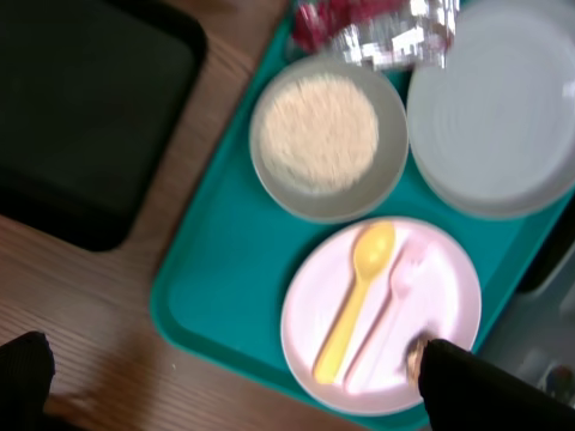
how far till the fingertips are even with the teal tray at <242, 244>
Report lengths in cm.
22.6
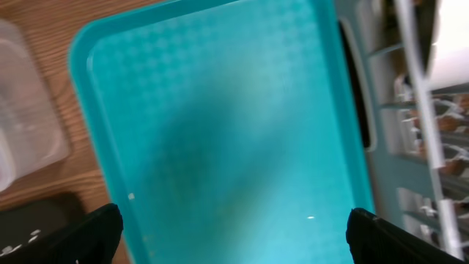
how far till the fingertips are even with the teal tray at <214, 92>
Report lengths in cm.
20.4
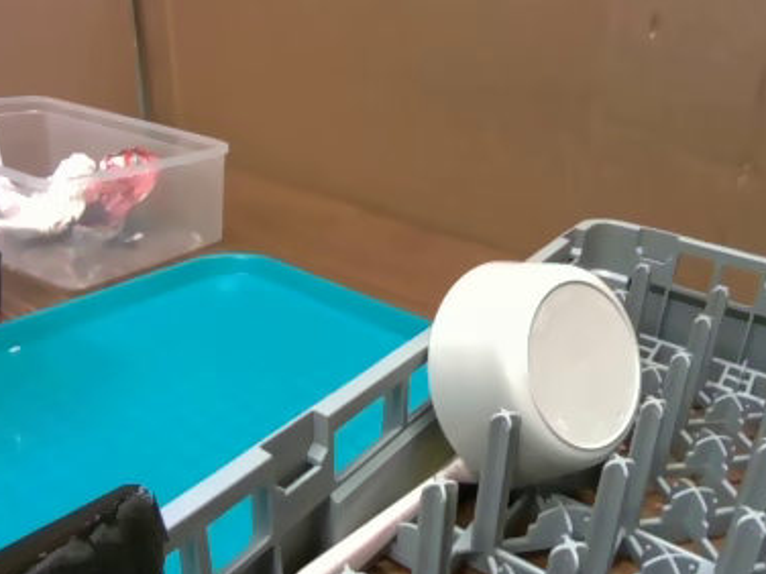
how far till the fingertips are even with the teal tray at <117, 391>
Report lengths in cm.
28.0
